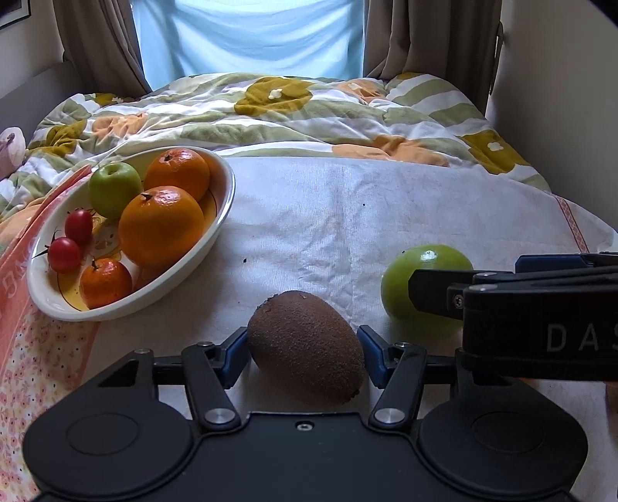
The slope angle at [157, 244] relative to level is 58°.
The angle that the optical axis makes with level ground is 48°.
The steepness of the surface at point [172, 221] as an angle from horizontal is 48°.
